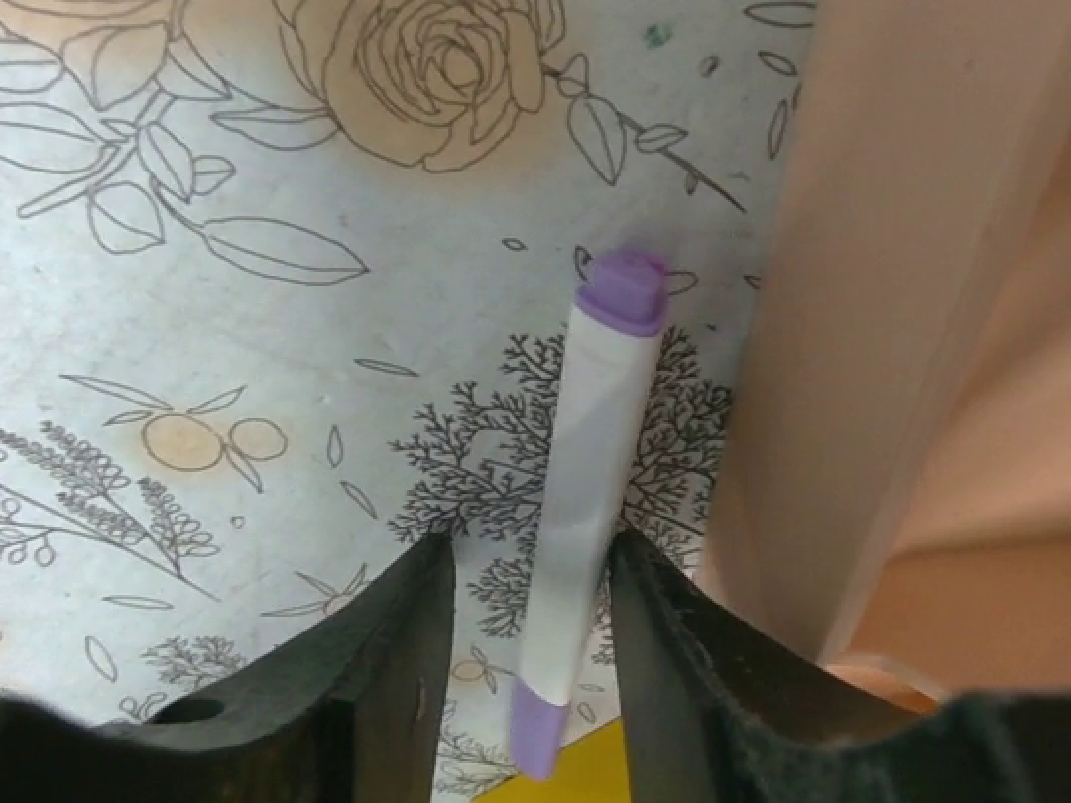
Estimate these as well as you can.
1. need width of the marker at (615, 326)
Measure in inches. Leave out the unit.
0.5
